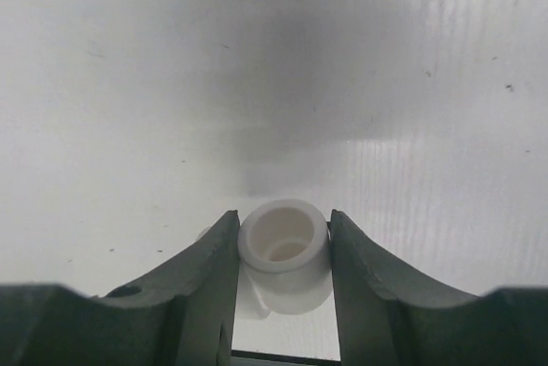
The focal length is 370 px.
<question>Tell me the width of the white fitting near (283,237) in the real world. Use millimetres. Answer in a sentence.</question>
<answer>The white fitting near (283,237) is approximately 30 millimetres in width.</answer>
